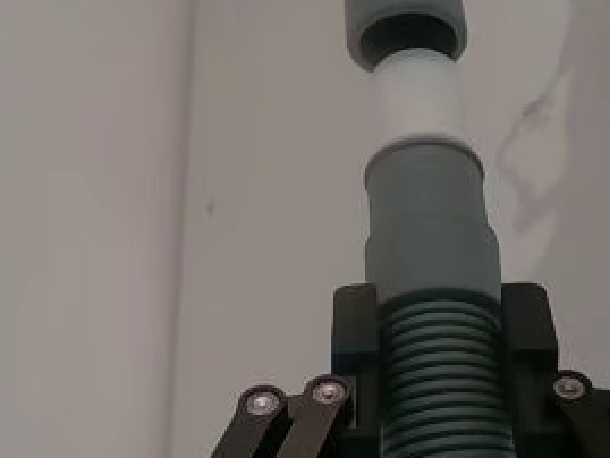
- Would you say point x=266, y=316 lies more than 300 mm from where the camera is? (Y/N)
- Y
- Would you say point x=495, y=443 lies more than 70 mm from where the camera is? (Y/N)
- Y
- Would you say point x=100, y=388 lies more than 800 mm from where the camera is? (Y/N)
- N
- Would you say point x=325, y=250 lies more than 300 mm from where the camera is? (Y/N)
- Y
